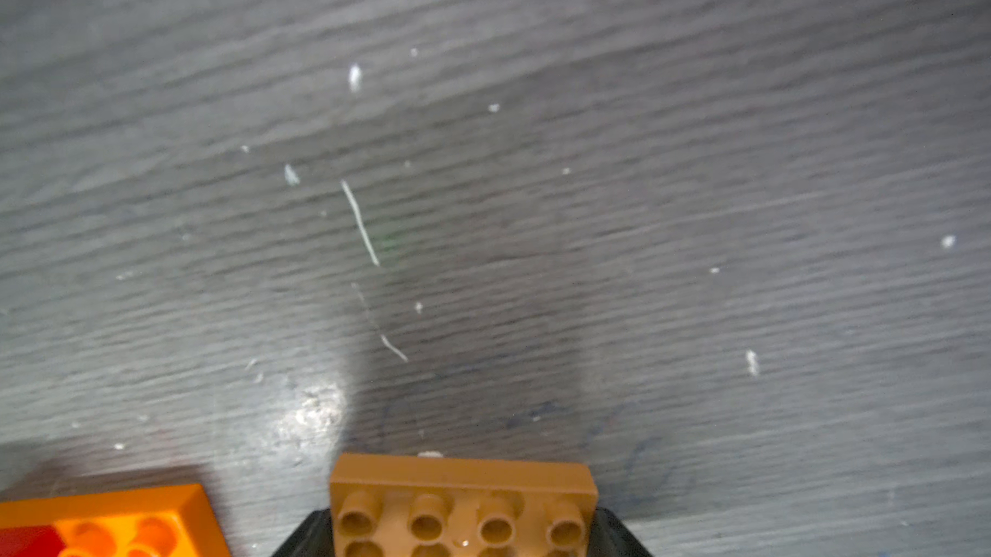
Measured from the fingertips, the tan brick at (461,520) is 1.0 centimetres away.
